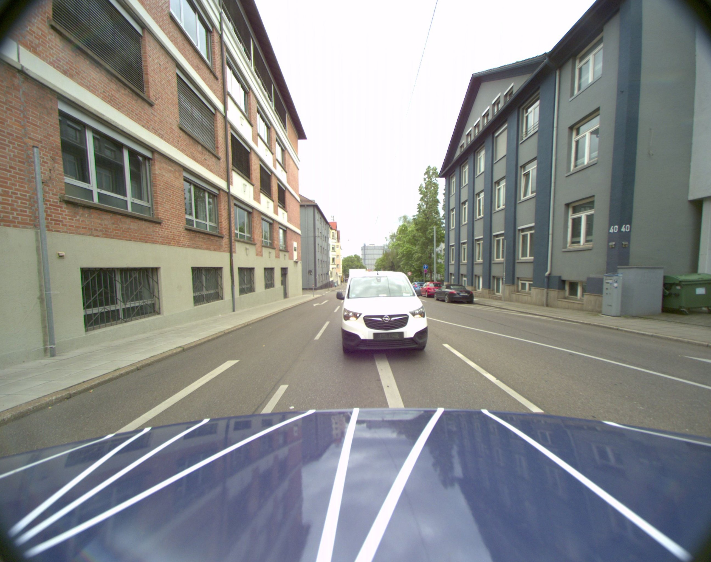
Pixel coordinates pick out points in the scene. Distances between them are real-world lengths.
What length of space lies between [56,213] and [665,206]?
757 inches

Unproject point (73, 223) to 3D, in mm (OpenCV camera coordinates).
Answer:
(-6517, -1374, 5735)

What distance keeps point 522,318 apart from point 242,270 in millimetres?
14620

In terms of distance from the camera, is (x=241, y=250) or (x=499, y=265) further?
(x=499, y=265)

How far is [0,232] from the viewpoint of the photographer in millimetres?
4580

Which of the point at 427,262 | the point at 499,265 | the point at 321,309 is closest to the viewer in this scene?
the point at 321,309

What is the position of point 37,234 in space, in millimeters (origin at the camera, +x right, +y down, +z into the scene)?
(-6271, -969, 4897)

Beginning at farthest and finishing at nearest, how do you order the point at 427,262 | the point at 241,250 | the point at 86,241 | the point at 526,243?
the point at 427,262
the point at 526,243
the point at 241,250
the point at 86,241

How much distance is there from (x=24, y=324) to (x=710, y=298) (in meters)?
19.3

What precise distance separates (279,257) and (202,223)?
30.4ft

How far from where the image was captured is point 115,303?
6933 mm

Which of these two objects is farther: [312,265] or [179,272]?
[312,265]

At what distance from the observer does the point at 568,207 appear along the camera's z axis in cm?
1250

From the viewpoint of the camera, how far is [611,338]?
727 centimetres

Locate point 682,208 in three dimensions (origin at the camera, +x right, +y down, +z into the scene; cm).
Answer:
(1276, -296, 979)

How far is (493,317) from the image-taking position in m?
11.3

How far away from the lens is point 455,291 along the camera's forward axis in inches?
680

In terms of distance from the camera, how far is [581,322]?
9.70m

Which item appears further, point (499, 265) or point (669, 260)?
point (499, 265)

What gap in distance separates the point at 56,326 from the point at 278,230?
16.0 metres

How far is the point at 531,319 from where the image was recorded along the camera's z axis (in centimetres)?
1104

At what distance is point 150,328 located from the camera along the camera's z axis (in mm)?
7730

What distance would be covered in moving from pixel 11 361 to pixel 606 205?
18.5 m
